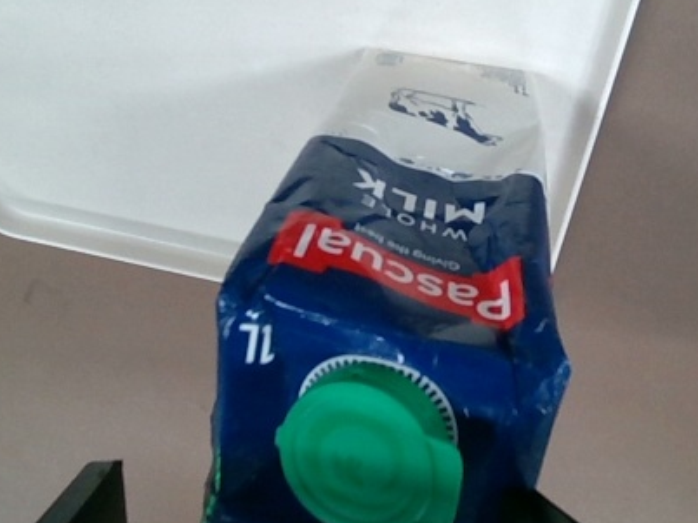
Input: Estimate the distance from the camera to the spot at pixel <485, 468>. In mm, please.
Output: The distance between the camera and the spot at pixel <485, 468> comes out to 127mm.
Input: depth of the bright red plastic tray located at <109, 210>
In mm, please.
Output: This photo doesn't show any bright red plastic tray.
Input: Locate the blue milk carton and estimate the distance from the camera (mm).
Output: <389, 381>, 123mm
Input: Need the farther of the spot at pixel <632, 416> and the spot at pixel <344, 344> from the camera.
Output: Between the spot at pixel <632, 416> and the spot at pixel <344, 344>, the more distant from the lens is the spot at pixel <632, 416>.
Input: Can you measure the tray located at <330, 14> to the spot at pixel <106, 33>, in mm?
Output: The distance separating the tray located at <330, 14> and the spot at pixel <106, 33> is roughly 106mm.
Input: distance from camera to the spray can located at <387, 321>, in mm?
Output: I don't see any spray can in this image.
